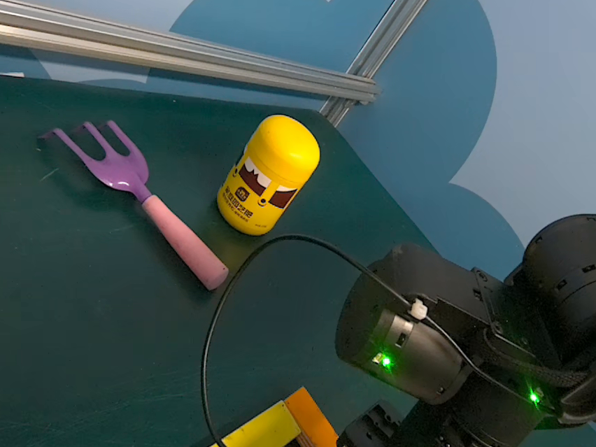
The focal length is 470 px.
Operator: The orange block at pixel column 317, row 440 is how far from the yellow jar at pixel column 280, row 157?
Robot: ~22.9cm
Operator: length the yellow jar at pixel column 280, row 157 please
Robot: ~12.1cm
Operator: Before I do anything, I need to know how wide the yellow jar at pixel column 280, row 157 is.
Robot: ~6.3cm
